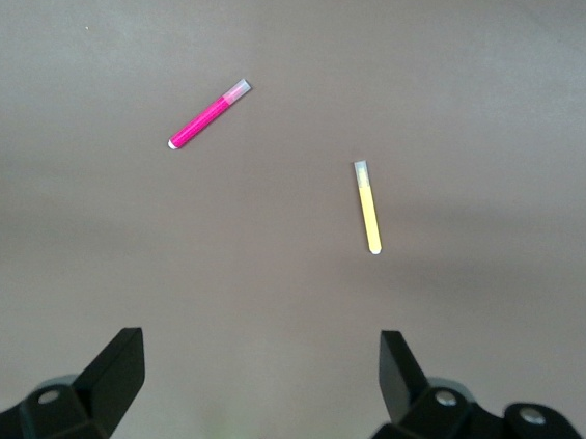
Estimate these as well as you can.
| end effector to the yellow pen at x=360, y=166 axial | 0.388 m |
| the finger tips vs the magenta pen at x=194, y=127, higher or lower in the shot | lower |
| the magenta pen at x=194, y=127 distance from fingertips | 0.412 m |
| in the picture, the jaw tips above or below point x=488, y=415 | above |
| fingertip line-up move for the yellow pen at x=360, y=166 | 0.106 m right; 0.052 m up |
